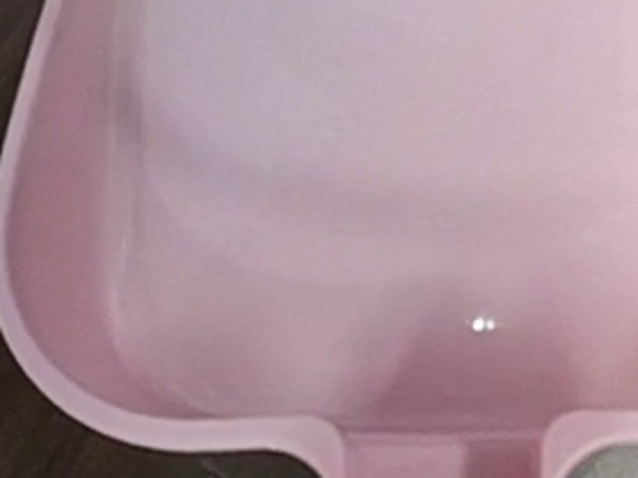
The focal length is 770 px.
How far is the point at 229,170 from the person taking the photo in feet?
0.462

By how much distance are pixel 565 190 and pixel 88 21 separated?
0.094m

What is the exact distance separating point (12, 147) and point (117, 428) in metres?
0.050

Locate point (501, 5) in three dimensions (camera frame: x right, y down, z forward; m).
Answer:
(0.034, -0.044, 0.137)

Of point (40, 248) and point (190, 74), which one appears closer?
point (40, 248)

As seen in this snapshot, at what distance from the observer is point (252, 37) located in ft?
0.475

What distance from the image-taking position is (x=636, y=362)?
0.121m

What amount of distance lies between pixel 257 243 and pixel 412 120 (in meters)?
0.036

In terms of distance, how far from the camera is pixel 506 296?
0.423 feet

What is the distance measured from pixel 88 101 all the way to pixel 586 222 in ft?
0.304

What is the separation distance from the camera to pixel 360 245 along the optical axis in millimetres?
134

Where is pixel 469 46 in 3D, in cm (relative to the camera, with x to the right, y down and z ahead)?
(2.8, -3.6, 13.7)

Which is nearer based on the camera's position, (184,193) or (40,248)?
(40,248)

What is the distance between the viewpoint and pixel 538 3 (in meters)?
0.136

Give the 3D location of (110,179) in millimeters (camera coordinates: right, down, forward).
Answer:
(-39, -11, 141)

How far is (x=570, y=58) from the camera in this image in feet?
0.440

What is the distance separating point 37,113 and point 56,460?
3.28 inches

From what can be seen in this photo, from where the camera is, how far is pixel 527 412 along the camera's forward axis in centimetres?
12.3

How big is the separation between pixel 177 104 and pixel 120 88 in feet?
0.040

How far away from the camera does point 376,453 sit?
0.280 feet
